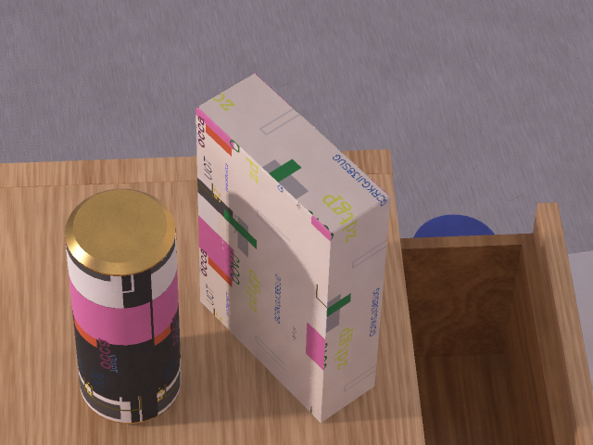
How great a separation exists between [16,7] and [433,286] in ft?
5.000

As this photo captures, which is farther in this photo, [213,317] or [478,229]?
[478,229]

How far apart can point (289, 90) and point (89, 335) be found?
1587mm

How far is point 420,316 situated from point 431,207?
48.01 inches

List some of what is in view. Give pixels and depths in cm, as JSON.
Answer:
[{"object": "can", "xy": [125, 304], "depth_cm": 103.3}]

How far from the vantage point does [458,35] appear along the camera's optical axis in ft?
8.846

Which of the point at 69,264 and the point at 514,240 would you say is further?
the point at 514,240

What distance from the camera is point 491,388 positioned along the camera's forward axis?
1325 mm

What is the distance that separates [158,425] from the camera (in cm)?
111.7

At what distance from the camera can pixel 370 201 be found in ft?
3.314

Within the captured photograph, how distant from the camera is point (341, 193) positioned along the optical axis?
1013 millimetres

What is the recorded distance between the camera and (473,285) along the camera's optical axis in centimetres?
128.4

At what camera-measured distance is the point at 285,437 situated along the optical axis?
1114mm

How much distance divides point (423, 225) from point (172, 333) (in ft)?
1.496

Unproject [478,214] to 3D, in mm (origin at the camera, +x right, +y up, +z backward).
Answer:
(213, 9, -2514)

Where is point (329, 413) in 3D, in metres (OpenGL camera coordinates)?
(0.017, -0.099, -1.119)

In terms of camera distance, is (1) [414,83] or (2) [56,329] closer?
(2) [56,329]

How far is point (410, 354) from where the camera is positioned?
1149mm
